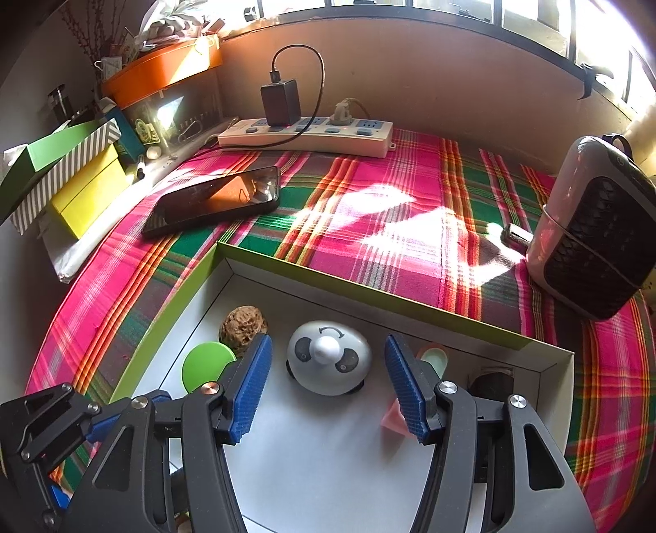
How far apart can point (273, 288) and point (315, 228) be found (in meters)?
0.067

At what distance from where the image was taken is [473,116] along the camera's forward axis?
0.296m

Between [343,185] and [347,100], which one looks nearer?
[343,185]

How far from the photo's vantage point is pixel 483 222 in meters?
0.205

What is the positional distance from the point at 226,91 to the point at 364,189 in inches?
17.45

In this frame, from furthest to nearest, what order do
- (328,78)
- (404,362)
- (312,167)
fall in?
(328,78), (312,167), (404,362)

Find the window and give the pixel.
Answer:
(451, 3)

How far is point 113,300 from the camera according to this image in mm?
182

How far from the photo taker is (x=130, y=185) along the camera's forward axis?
0.332 m

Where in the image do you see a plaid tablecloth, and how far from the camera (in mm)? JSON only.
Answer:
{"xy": [369, 197], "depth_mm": 230}

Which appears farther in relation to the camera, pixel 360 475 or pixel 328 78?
pixel 328 78

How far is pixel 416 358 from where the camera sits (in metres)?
0.094

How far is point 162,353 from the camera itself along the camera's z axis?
0.429ft

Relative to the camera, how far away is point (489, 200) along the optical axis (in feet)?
0.743

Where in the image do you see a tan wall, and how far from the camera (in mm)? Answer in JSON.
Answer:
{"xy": [410, 78], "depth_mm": 297}

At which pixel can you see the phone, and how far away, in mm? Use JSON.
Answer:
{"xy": [213, 201], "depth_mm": 232}

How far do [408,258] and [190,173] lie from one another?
0.318m

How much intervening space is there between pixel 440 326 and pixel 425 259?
7.1cm

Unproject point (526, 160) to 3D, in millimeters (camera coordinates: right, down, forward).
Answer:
(340, -193, 293)

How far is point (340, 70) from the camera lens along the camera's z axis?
12.98 inches

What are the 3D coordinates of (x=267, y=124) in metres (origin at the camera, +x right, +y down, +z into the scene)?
(-0.089, -0.228, 0.327)
